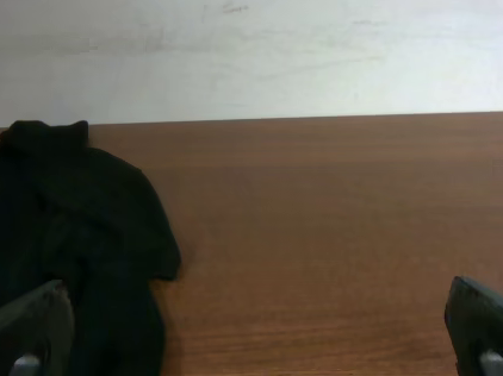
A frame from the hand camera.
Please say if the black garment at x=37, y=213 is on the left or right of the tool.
Left, I think.
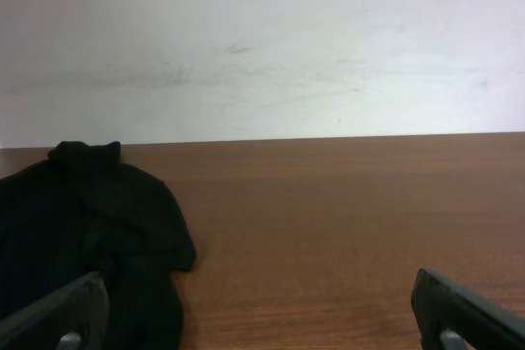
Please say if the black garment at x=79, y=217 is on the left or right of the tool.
Left, I think.
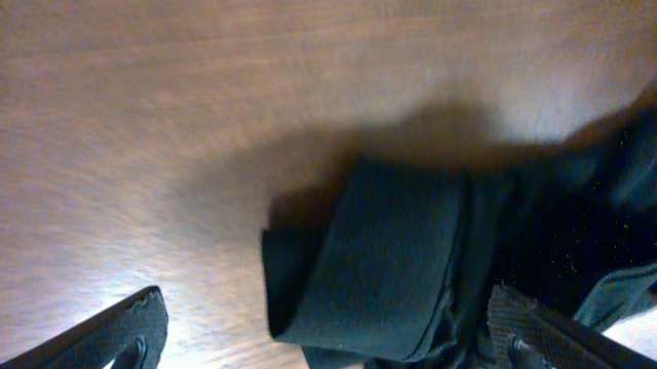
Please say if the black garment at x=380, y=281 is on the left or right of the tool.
Right, I think.
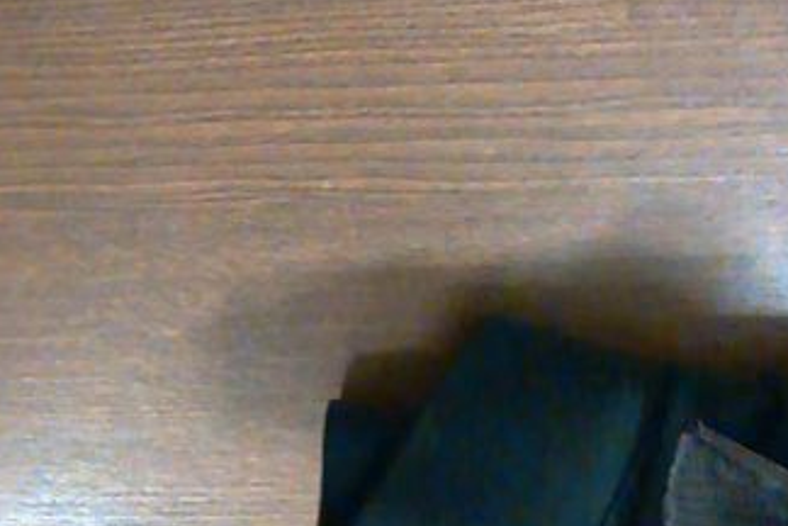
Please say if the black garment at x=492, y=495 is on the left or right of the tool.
Right, I think.
